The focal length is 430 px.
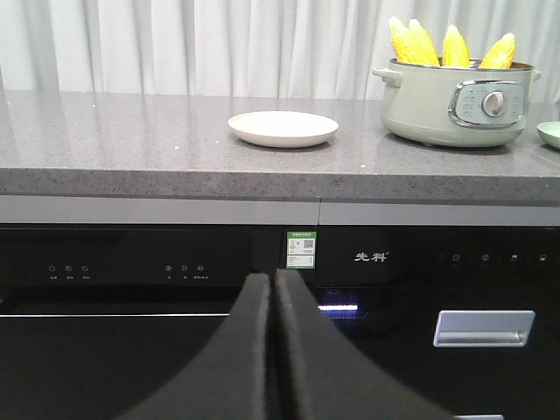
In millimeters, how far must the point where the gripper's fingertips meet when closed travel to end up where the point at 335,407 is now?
61

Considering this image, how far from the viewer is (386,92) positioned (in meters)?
0.79

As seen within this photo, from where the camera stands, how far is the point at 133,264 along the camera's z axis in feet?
2.19

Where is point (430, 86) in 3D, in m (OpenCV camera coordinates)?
(0.256, -0.169, 0.700)

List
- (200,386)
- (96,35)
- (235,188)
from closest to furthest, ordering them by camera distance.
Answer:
(200,386) → (235,188) → (96,35)

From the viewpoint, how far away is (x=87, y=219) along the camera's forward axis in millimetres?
637

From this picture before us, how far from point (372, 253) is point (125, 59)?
33.61 inches

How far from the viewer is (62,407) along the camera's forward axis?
29.95 inches

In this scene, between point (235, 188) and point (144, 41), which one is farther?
point (144, 41)

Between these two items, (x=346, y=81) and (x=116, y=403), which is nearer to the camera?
(x=116, y=403)

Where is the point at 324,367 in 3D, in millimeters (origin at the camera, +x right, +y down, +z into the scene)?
(9, 29, 73)

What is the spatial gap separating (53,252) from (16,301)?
0.11m

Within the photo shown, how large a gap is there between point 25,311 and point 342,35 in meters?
0.95

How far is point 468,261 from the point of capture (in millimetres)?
691

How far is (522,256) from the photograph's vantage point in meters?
0.69

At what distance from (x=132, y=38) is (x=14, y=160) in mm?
622

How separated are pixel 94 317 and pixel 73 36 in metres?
0.79

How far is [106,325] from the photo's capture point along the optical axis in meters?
0.70

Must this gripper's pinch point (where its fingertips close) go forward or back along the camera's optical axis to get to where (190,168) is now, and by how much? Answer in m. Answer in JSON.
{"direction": "forward", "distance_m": 0.499}

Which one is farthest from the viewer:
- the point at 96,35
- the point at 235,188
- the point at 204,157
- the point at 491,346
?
the point at 96,35

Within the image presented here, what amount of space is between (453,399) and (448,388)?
29 mm

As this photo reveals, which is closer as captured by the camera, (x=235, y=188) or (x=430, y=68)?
(x=235, y=188)

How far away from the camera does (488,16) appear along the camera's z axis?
1149 millimetres

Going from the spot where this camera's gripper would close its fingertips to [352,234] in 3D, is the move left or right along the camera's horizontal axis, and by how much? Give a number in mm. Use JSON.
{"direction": "right", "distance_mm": 125}

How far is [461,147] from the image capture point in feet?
2.43

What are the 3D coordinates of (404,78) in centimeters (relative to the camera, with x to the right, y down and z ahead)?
(22.4, -19.1, 73.4)

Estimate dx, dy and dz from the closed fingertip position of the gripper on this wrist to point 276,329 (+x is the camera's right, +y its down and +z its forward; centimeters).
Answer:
(0.1, 0.4, -1.2)
